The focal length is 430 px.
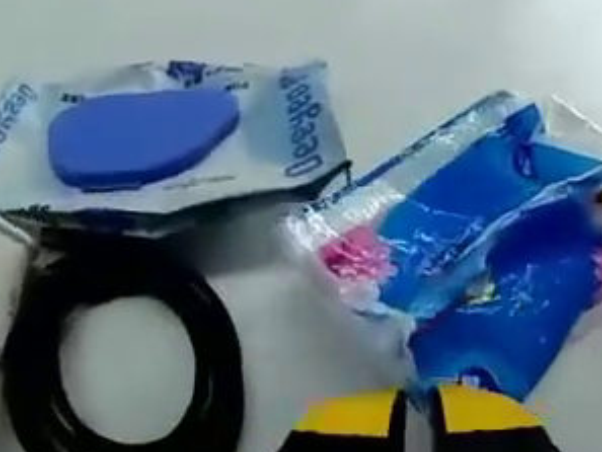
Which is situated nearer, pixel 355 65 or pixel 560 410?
pixel 560 410

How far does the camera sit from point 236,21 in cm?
28.6

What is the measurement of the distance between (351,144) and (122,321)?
15.0 centimetres

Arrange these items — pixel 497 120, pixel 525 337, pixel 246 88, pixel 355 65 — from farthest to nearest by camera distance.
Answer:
pixel 355 65
pixel 246 88
pixel 497 120
pixel 525 337

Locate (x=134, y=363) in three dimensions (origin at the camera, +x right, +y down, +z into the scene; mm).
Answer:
(-74, 58, 167)

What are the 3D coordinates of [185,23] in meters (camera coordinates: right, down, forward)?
(-0.093, -0.143, 0.283)

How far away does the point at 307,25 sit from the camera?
11.33 inches

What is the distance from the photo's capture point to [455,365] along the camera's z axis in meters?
0.13

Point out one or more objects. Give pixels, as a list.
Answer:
- black cable coil (122,386)

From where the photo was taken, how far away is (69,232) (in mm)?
179

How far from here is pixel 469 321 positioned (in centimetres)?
13.9

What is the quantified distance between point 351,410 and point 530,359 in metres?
0.08

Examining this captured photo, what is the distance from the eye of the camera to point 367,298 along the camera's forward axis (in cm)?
13.6

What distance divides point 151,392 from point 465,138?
0.559 feet

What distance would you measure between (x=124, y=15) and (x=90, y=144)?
0.519 ft

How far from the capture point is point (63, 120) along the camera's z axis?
208 mm

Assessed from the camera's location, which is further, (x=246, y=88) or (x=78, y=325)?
(x=246, y=88)

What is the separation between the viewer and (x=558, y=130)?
167mm
